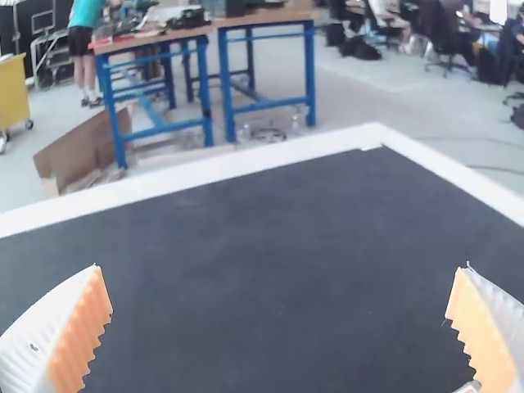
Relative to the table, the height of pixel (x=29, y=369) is 35.4 centimetres.
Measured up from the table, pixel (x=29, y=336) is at 35.3 centimetres.
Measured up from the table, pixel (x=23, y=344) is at 35.4 centimetres.
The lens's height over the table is 42.2 centimetres.
